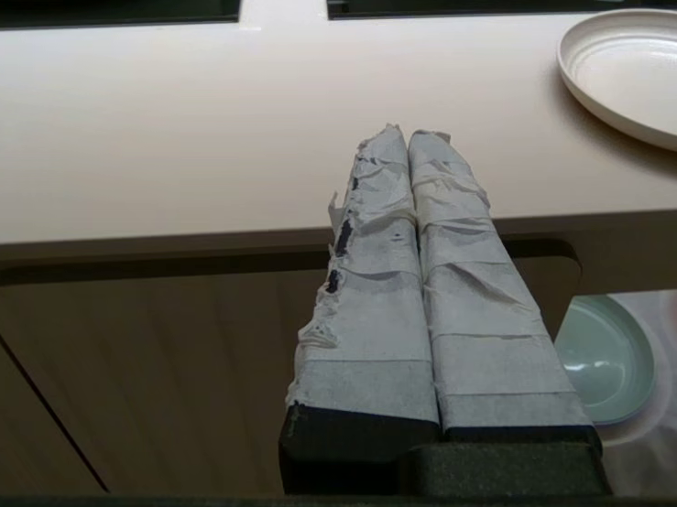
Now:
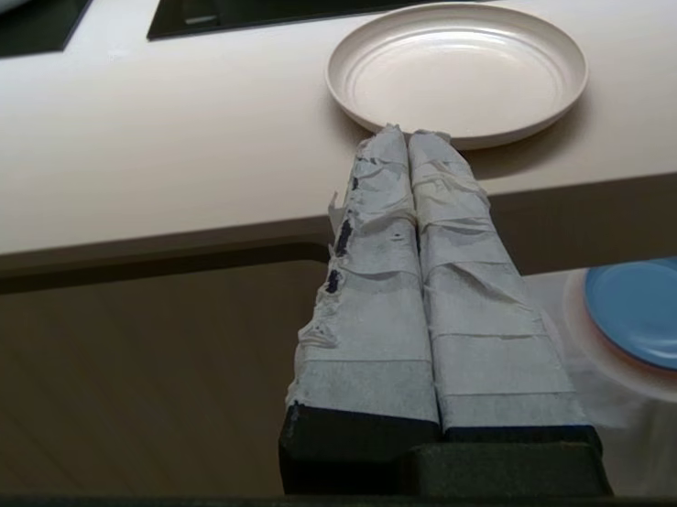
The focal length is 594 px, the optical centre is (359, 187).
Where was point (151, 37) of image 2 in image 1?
[331, 15]
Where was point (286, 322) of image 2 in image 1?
hidden
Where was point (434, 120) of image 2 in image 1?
[672, 125]
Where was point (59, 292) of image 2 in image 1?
[305, 276]
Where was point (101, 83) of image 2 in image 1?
[294, 60]
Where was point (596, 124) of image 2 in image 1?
out of view
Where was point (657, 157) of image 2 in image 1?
out of view
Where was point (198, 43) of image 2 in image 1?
[382, 27]
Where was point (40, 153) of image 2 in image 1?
[259, 128]
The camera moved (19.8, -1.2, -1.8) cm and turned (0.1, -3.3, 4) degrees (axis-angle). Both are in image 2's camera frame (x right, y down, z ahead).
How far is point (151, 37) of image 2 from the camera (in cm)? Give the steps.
In image 1: (331, 15)
Lens distortion: small
With the camera's turn undone = (331, 15) rotated by (-0.1, 3.3, -4) degrees = (353, 18)
Shift in x = 353 − 151 = 202 px
Pixels from centre = 353 − 359 = -6 px
Depth = (focal length × move right − pixels from centre × move ahead) ÷ shift = (594 × 19.8 − (-6) × (-1.8)) ÷ 202 = (11761.2 − 10.8) ÷ 202 = 11750.4 ÷ 202 = 58.2 cm
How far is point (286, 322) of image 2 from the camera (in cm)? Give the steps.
In image 1: hidden, so can't triangulate
Estimated depth ≈ 44.3 cm
